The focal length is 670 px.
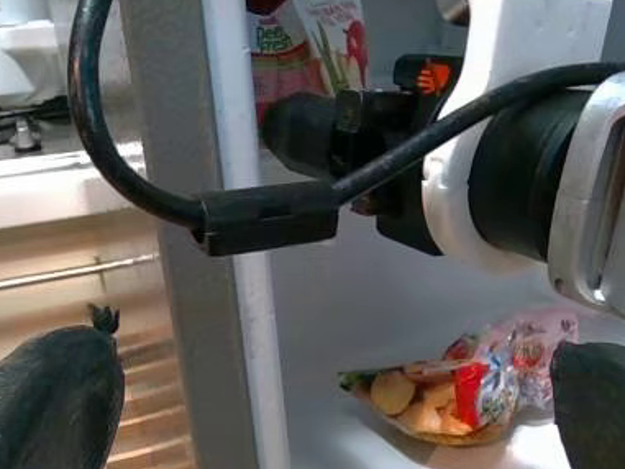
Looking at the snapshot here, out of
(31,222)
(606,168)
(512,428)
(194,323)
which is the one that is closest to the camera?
(606,168)

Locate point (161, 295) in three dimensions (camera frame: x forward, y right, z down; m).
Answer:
(0.224, -0.051, 0.021)

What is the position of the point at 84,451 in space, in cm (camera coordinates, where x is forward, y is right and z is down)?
(8.1, -2.9, 2.8)

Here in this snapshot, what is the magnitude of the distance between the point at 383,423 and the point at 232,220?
0.983 ft

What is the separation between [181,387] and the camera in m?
0.224

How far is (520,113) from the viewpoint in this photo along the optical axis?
6.75 inches

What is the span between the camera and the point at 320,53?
0.316 meters

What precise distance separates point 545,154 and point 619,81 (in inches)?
0.86

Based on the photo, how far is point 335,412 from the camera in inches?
16.27

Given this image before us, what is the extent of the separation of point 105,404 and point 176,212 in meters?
0.048

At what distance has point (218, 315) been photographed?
218mm

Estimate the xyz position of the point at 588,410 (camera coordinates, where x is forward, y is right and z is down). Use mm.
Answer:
(91, 38, 24)

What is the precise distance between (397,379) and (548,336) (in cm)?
9.9

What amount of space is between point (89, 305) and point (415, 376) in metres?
0.377

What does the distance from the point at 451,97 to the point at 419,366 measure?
237 millimetres

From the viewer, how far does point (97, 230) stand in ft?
2.023

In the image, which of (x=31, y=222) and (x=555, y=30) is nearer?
(x=555, y=30)

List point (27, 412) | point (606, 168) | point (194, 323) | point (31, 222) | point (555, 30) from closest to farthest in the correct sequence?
point (27, 412) → point (606, 168) → point (555, 30) → point (194, 323) → point (31, 222)

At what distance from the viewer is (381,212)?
0.215 metres

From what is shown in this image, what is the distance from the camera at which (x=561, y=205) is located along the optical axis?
0.157 metres

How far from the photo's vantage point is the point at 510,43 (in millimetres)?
173

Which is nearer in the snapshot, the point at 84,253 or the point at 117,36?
the point at 117,36

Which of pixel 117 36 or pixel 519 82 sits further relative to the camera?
pixel 117 36
